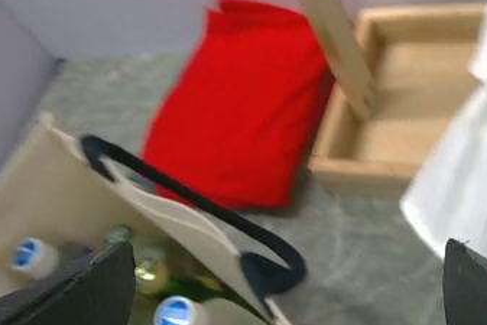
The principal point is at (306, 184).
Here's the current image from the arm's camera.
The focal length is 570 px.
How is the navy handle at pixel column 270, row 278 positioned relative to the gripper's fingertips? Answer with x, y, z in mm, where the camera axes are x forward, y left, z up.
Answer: (185, 15, -36)
